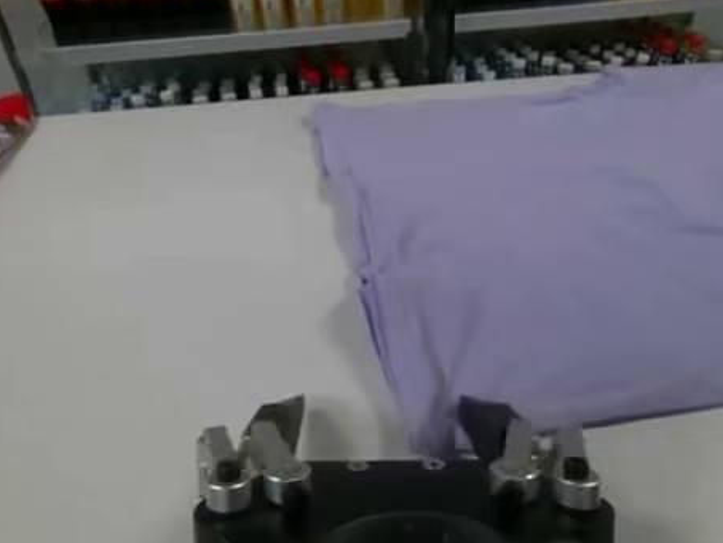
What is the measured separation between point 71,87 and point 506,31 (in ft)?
4.079

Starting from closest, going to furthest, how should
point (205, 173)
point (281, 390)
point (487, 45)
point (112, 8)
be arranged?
point (281, 390) < point (205, 173) < point (112, 8) < point (487, 45)

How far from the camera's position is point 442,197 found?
1.308ft

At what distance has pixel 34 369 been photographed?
0.269 metres

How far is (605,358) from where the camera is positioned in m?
0.258

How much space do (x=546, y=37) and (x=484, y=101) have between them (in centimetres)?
125.6

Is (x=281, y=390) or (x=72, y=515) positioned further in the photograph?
(x=281, y=390)

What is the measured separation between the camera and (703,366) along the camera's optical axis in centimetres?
25.3

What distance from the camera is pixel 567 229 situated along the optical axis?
0.356 m

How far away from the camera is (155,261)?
0.347 meters

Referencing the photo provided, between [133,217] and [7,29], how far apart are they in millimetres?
1067

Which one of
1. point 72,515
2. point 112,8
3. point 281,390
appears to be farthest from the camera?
point 112,8

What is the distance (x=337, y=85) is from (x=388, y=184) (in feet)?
3.455

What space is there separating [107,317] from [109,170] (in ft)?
0.719

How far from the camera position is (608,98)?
1.835ft

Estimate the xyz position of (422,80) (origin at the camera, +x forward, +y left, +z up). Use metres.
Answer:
(1.334, -0.151, 0.477)

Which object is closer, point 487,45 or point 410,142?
point 410,142

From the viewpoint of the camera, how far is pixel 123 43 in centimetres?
123.7

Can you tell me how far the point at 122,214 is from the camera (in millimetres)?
400

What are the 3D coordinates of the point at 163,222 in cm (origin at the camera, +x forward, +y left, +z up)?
(38.8, 14.7, 3.6)

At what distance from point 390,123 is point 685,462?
0.397 metres

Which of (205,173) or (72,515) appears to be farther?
(205,173)

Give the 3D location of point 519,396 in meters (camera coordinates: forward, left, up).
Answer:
(0.240, -0.072, -0.057)
